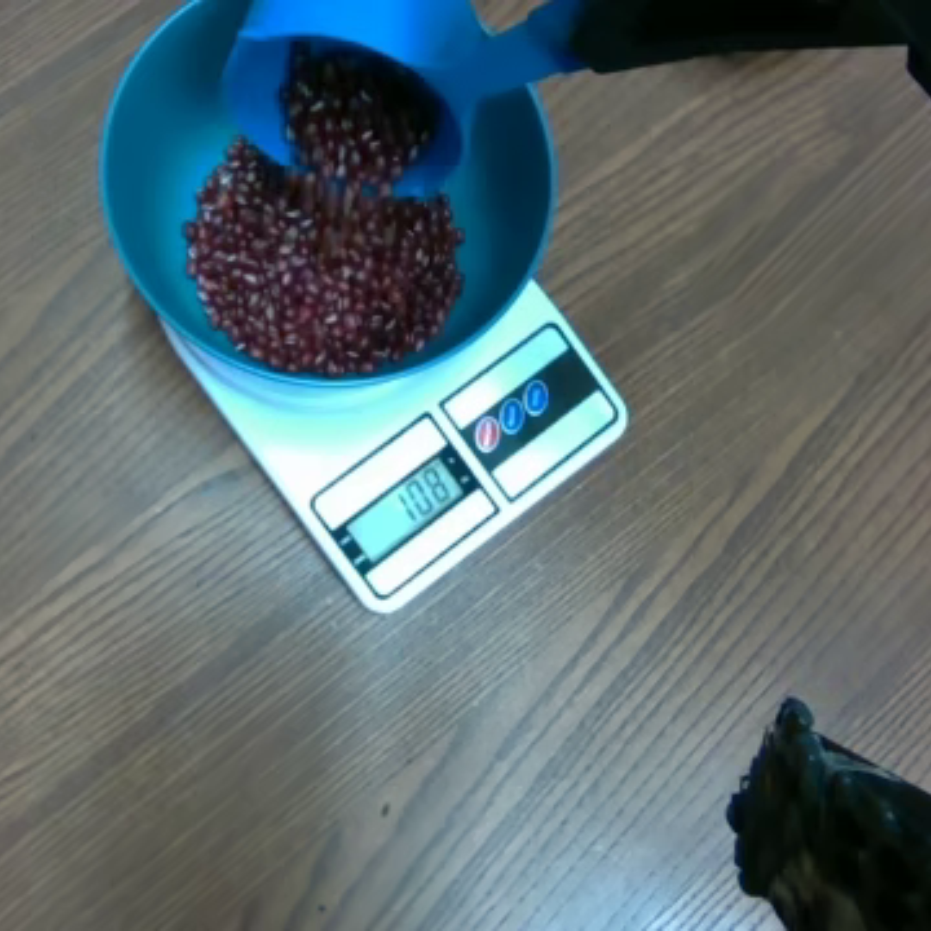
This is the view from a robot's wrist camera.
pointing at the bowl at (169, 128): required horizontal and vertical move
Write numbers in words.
Left eight centimetres and up five centimetres.
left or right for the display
Right.
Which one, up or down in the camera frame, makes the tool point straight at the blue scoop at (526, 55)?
Up.
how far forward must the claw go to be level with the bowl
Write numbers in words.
Twenty-nine centimetres.
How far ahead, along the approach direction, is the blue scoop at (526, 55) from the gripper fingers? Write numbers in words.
Nineteen centimetres.
